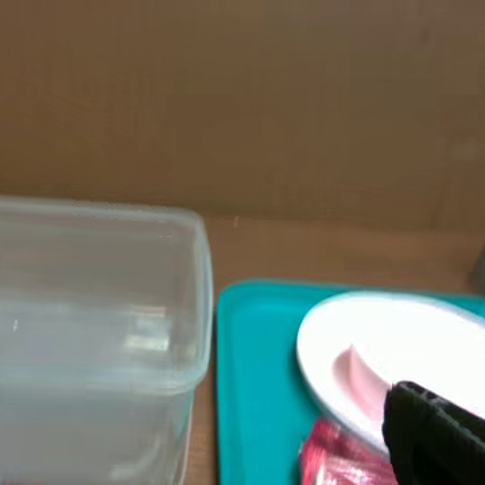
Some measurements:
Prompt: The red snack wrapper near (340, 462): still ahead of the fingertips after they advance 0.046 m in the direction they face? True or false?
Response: True

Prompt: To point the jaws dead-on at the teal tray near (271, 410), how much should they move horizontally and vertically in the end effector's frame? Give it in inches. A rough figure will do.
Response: Right: 3 in / down: 7 in

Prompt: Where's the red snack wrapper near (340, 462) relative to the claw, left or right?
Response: Right

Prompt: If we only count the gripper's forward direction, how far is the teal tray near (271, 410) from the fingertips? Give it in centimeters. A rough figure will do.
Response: 16 cm

